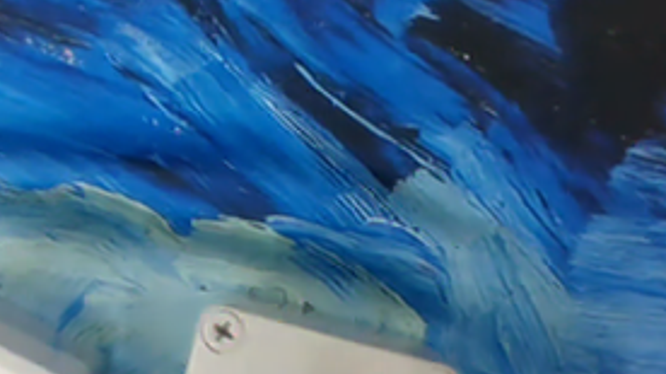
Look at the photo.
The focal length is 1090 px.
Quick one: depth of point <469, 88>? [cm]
37.5 centimeters from the camera.
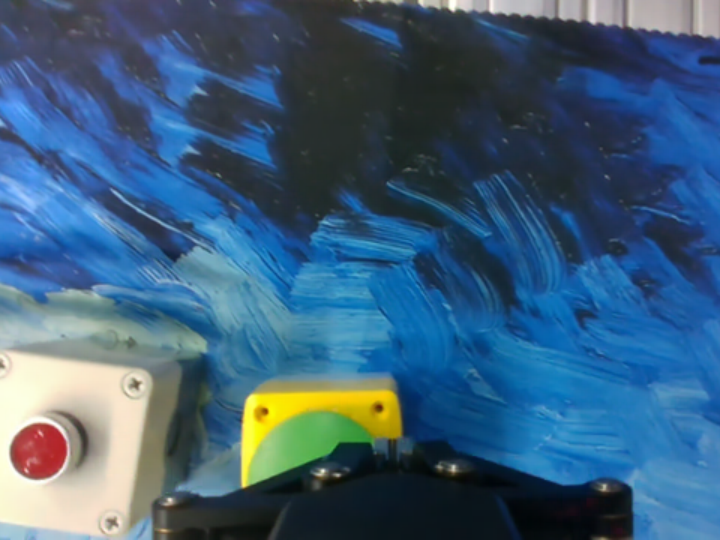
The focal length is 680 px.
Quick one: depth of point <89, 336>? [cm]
38.5 centimeters from the camera.
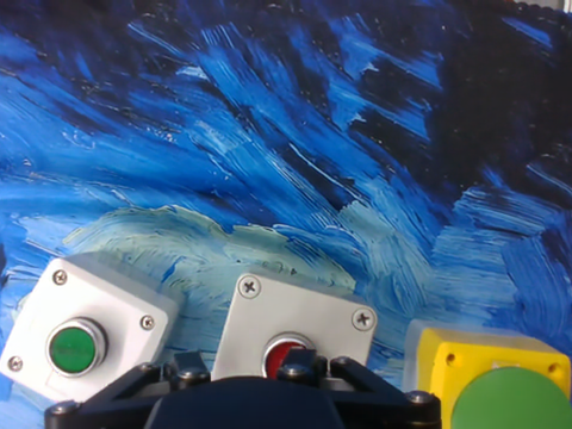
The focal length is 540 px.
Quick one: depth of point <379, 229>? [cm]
34.7 centimeters from the camera.
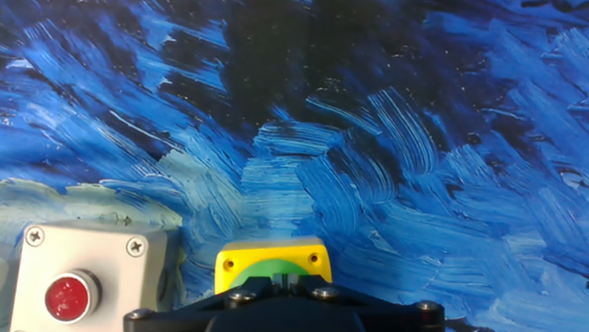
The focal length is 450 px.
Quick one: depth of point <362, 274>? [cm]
34.5 centimeters from the camera.
